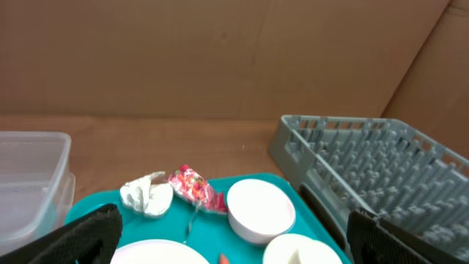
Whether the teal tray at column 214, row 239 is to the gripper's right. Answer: no
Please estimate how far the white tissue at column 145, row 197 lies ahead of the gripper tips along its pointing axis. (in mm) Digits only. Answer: 214
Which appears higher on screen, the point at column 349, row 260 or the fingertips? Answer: the fingertips
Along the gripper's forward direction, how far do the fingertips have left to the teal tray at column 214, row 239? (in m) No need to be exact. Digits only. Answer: 0.20
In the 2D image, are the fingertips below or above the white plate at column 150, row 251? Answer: above
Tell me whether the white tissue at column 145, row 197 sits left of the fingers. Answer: yes
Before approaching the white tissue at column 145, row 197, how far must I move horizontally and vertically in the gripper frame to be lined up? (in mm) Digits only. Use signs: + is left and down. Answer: 138, 179
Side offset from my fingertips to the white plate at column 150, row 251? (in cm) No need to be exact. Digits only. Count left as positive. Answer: 12
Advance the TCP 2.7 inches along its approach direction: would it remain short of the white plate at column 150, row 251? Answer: yes
